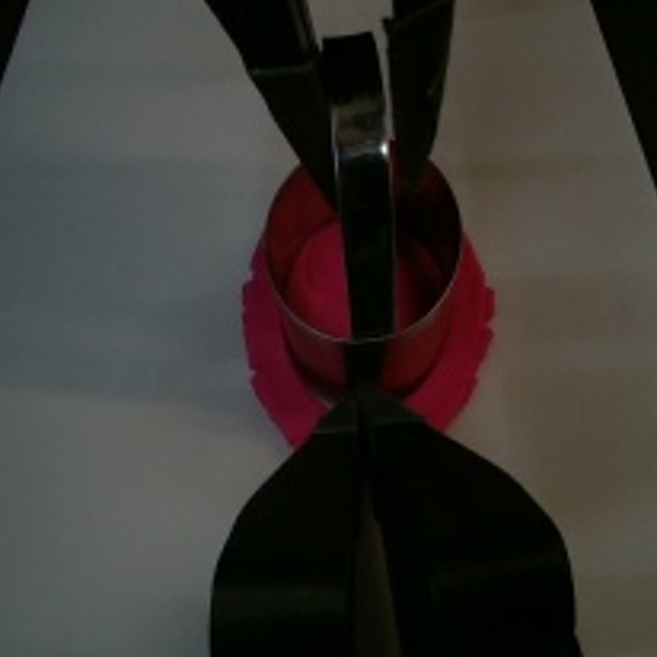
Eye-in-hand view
Q1. Which lies at a shorter distance from the camera: the spot at pixel x=531, y=553 or the spot at pixel x=521, y=400?
1. the spot at pixel x=521, y=400
2. the spot at pixel x=531, y=553
A1. 2

Q2. The spot at pixel x=333, y=537 or the spot at pixel x=269, y=170, which one's closer?
1. the spot at pixel x=269, y=170
2. the spot at pixel x=333, y=537
A2. 2

Q3. Is it the spot at pixel x=575, y=652 or the spot at pixel x=269, y=183 that's farther from the camera?
1. the spot at pixel x=575, y=652
2. the spot at pixel x=269, y=183
A3. 2

